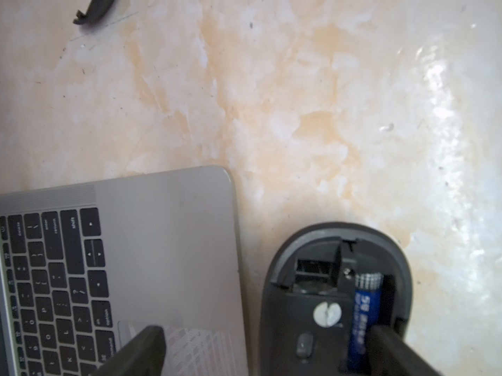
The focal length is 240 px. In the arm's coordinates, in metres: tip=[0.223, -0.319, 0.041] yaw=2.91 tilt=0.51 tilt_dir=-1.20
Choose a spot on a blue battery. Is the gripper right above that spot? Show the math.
Blue battery: pixel (368, 282)
Where the gripper would land: (265, 336)
Gap right in the image ≈ 0.039 m
Gap up in the image ≈ 0.025 m
Image right, in the arm's axes = (cos(yaw), sin(yaw)) = (cos(2.91), sin(2.91)) = (-0.973, 0.230)
Image up, in the arm's axes = (-sin(yaw), cos(yaw)) = (-0.230, -0.973)
Move = gap right * image right + gap up * image up = 0.039 * (-0.973, 0.230) + 0.025 * (-0.230, -0.973) = (-0.044, -0.015) m
New position = tip + move = (0.223, -0.319) + (-0.044, -0.015) = (0.179, -0.334) m
Distance to move = sqrt((-0.044)^2 + (-0.015)^2) = 0.046 m
Lined up (within 0.02 m)? 0.046 >= 0.02, so no
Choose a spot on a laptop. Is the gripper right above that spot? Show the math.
Laptop: pixel (55, 268)
Where the gripper would land: (265, 336)
Gap right in the image ≈ -0.157 m
Gap up in the image ≈ 0.008 m
Image right, in the arm's axes = (cos(yaw), sin(yaw)) = (cos(2.91), sin(2.91)) = (-0.973, 0.230)
Image up, in the arm's axes = (-sin(yaw), cos(yaw)) = (-0.230, -0.973)
Move = gap right * image right + gap up * image up = -0.157 * (-0.973, 0.230) + 0.008 * (-0.230, -0.973) = (0.151, -0.044) m
New position = tip + move = (0.223, -0.319) + (0.151, -0.044) = (0.374, -0.363) m
Distance to move = sqrt(0.151^2 + (-0.044)^2) = 0.157 m
Lined up (within 0.02 m)? 0.157 >= 0.02, so no
